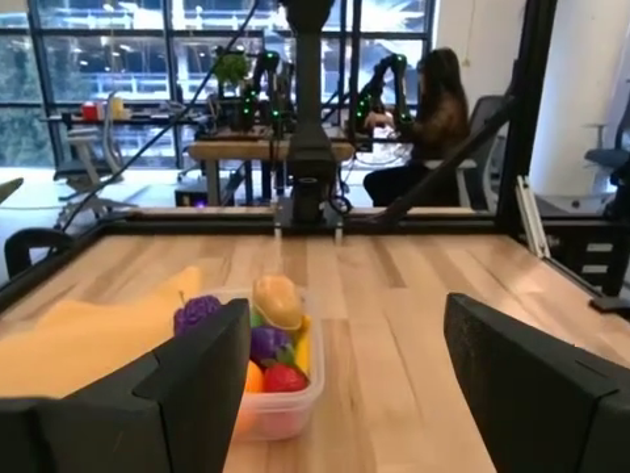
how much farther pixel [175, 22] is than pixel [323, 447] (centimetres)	386.6
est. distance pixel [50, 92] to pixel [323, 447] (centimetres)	511.5
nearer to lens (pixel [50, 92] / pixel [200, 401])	pixel [200, 401]
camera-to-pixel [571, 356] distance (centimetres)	7.1
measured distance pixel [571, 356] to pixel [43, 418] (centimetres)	7.5
